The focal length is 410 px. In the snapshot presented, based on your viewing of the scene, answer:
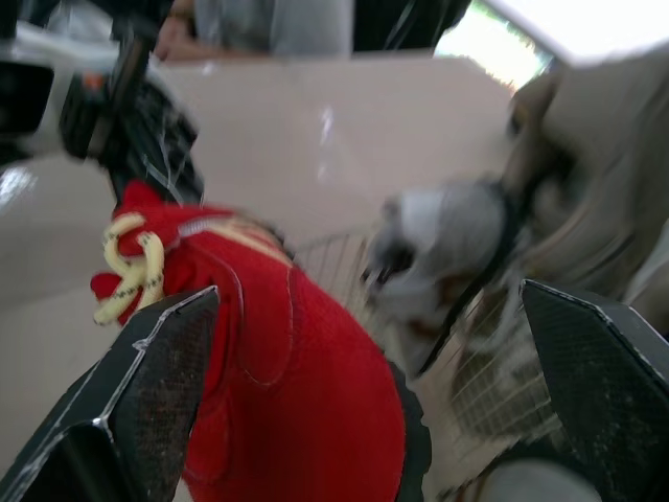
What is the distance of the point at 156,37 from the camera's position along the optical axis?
0.192 meters

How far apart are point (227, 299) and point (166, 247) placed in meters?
0.031

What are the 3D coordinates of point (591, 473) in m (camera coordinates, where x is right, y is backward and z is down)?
(0.047, -0.074, 0.041)

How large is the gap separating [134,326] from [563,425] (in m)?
0.086

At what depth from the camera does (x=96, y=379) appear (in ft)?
0.204

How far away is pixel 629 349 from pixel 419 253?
0.459 feet

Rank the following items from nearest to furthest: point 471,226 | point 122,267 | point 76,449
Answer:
point 76,449
point 122,267
point 471,226

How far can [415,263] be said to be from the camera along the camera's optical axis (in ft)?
0.684

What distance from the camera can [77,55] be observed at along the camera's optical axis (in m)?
0.190

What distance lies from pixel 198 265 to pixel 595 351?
107mm

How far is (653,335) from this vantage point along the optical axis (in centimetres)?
6.8

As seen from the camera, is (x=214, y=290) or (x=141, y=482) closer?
(x=141, y=482)

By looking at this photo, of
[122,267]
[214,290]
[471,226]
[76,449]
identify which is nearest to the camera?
[76,449]

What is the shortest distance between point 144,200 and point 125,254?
0.198 feet

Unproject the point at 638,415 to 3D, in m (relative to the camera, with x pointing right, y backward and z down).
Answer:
(0.048, -0.065, 0.026)

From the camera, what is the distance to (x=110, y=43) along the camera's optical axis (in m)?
0.203

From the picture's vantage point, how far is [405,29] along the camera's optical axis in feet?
2.872

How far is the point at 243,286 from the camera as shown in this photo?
0.394ft

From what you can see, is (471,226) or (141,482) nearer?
(141,482)

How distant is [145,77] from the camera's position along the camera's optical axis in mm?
203

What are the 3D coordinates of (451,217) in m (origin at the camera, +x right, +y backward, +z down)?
(0.057, -0.200, -0.016)

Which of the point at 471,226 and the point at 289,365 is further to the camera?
the point at 471,226
